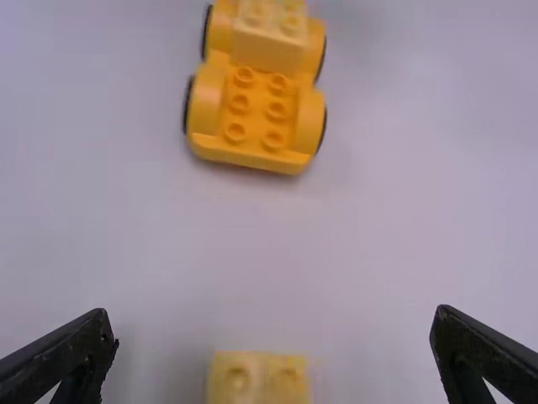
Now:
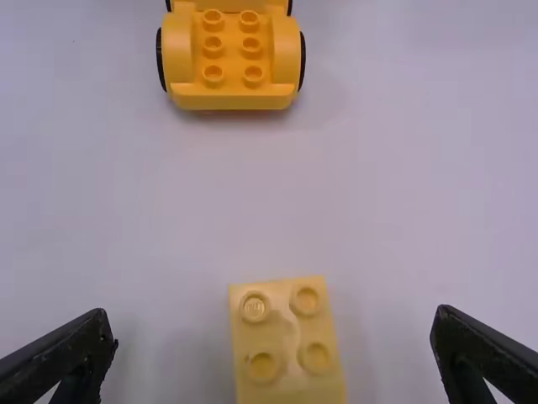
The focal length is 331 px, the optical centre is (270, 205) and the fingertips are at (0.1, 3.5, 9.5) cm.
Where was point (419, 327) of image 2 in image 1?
out of view
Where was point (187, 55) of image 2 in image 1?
[215, 109]
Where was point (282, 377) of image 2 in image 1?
out of view
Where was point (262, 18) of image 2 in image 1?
[291, 85]
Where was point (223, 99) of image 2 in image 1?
[240, 157]
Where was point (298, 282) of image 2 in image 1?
[280, 364]
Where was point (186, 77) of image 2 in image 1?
[209, 130]
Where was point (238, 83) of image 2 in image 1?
[257, 145]
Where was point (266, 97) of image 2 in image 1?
[282, 162]
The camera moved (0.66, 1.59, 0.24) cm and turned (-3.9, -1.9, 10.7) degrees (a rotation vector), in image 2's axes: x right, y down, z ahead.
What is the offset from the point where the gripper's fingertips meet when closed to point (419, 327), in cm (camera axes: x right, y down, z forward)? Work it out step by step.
Same point in image 1: out of view, so can't triangulate
Estimated depth ≈ 12.4 cm
Right of the camera = (x − centre x) × depth ÷ focal length = (419 − 270) × 12.4 ÷ 331 = 5.6 cm
Down from the camera = (y − centre y) × depth ÷ focal length = (327 − 205) × 12.4 ÷ 331 = 4.6 cm
From the fingertips = (right, down, depth) − fingertips = (5.6, 4.6, 12.4) − (0.1, 3.5, 9.5) = (5.5, 1.1, 2.9) cm
If I closed now, would that point be between the fingertips? no
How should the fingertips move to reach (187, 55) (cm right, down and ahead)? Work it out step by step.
Same point in image 1: (215, 109)
Lens distortion: small
Corrected for the turn = (215, 109) rotated by (3.9, 1.9, -10.7) degrees = (206, 96)
Parallax in y = 96 − 55 = 41 px
Pixels from centre = 96 − 205 = -109 px
Depth = (focal length × move down − pixels from centre × move ahead) ÷ parallax = (331 × 1.59 − (-109) × 0.24) ÷ 41 = (526.29 − (-26.16)) ÷ 41 = 552.45 ÷ 41 = 13.5 cm
Right of the camera = (x − centre x) × depth ÷ focal length = (187 − 270) × 13.5 ÷ 331 = -3.4 cm
Down from the camera = (y − centre y) × depth ÷ focal length = (55 − 205) × 13.5 ÷ 331 = -6.1 cm
From the fingertips = (right, down, depth) − fingertips = (-3.4, -6.1, 13.5) − (0.1, 3.5, 9.5) = (-3.5, -9.6, 4.0) cm
If I closed now, would that point be between the fingertips? no
